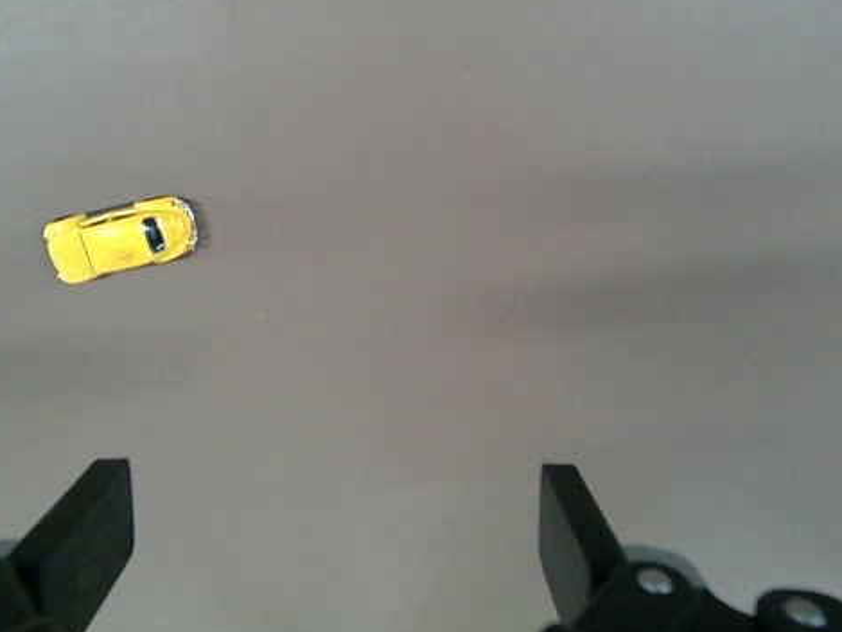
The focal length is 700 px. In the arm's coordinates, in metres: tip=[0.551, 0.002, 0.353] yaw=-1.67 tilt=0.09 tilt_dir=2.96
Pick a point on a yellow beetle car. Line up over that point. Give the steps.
Yellow beetle car: at (158, 230)
Spot straight below the gripper: (372, 208)
Offset right in the image ≈ -0.149 m
Offset up in the image ≈ -0.009 m
Image right, in the arm's axes = (cos(yaw), sin(yaw)) = (cos(-1.67), sin(-1.67)) = (-0.099, -0.995)
Image up, in the arm's axes = (-sin(yaw), cos(yaw)) = (0.995, -0.099)
Move = offset right * image right + offset up * image up = -0.149 * (-0.099, -0.995) + (-0.009) * (0.995, -0.099) = (0.006, 0.149) m
Goal = tip + move = (0.551, 0.002) + (0.006, 0.149) = (0.557, 0.151) m
Distance to move = sqrt(0.006^2 + 0.149^2) = 0.149 m
Lined up already (within 0.02 m)? 0.149 >= 0.02, so no
